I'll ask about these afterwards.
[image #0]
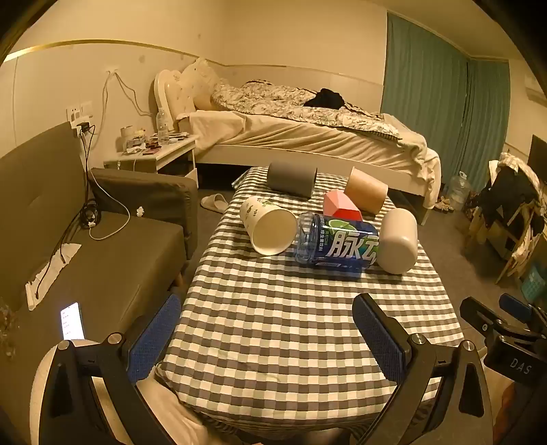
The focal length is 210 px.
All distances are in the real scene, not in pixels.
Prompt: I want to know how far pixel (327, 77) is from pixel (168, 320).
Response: 2.909 m

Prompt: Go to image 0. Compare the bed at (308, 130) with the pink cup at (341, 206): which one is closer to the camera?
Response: the pink cup

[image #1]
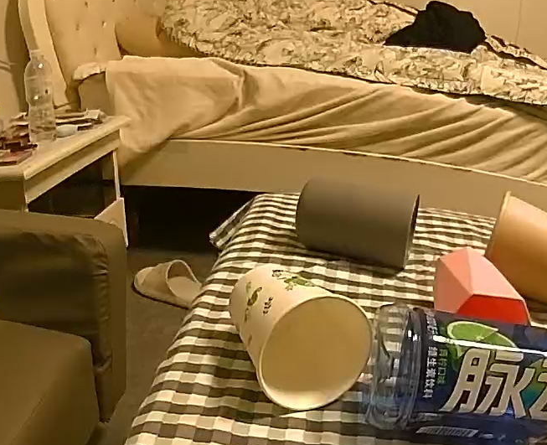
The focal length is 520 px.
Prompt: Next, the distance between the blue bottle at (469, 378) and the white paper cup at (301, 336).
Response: 0.093 m

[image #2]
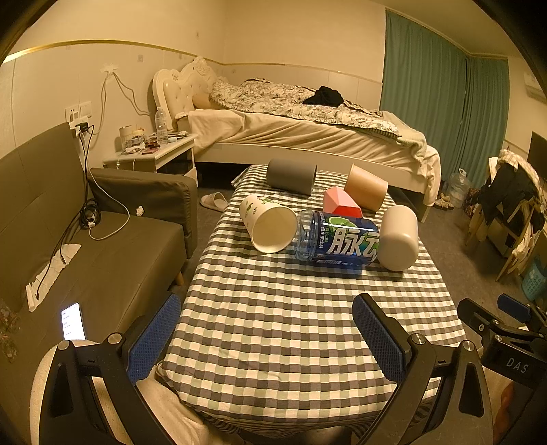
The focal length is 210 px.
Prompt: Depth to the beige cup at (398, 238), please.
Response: 0.252 m

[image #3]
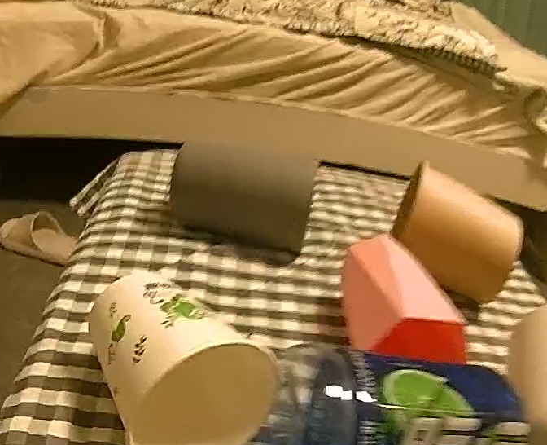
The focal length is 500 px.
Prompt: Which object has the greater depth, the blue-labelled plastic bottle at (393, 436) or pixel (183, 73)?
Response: pixel (183, 73)

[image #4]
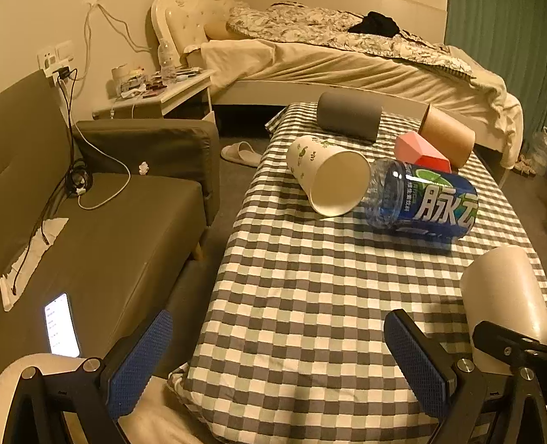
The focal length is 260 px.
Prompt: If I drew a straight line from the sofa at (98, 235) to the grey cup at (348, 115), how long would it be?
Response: 0.596 m

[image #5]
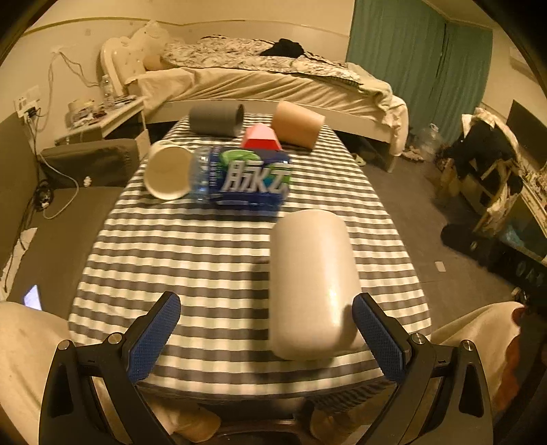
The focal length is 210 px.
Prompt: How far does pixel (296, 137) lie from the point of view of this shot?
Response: 0.347 m

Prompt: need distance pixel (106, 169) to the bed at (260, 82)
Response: 0.956 m

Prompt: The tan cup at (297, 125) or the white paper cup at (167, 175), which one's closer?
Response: the white paper cup

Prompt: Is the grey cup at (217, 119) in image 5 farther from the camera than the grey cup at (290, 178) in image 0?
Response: no

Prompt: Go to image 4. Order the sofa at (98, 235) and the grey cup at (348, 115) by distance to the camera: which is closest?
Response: the grey cup

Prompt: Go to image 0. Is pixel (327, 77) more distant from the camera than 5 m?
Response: no

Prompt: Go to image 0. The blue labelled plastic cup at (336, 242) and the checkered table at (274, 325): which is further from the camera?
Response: the blue labelled plastic cup

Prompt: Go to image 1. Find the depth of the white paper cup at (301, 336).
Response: 0.277 m

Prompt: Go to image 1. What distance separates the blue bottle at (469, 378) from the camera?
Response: 0.238 m

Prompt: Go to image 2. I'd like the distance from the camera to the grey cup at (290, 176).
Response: 0.422 m

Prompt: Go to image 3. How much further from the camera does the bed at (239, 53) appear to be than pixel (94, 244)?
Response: 0.855 m

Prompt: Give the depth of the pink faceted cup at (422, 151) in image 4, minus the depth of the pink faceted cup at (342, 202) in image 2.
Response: -0.060 m

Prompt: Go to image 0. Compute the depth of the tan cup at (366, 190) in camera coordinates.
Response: 0.383 m

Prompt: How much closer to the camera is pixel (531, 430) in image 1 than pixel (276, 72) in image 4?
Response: 0.903 m

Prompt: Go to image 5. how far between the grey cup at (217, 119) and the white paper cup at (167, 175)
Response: 0.179 m

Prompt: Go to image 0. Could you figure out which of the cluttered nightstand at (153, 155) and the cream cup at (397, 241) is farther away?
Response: the cluttered nightstand

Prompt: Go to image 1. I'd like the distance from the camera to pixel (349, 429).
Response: 0.271 m

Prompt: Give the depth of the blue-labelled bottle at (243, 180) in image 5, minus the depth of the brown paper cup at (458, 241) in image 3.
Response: -0.126 m

